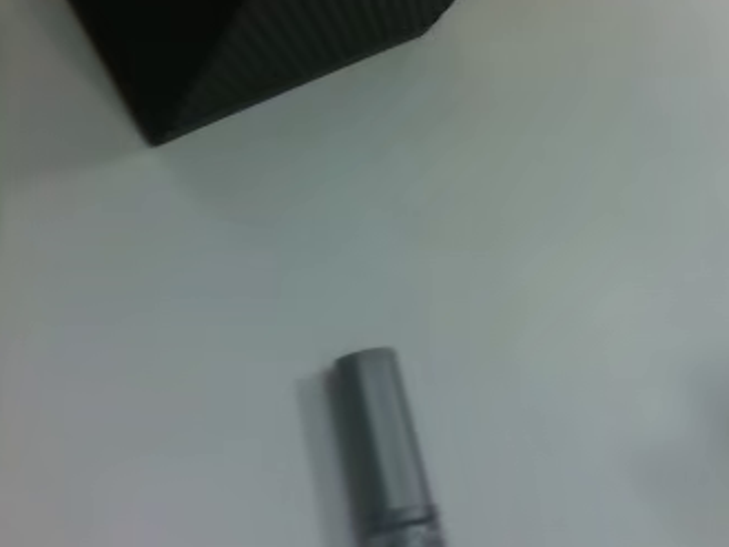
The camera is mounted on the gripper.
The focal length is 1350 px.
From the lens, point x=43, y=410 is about 0.243 m away.
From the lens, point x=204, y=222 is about 0.265 m away.
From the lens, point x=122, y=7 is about 0.245 m away.
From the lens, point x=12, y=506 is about 0.236 m away.
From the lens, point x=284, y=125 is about 0.277 m away.
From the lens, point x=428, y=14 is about 0.278 m away.
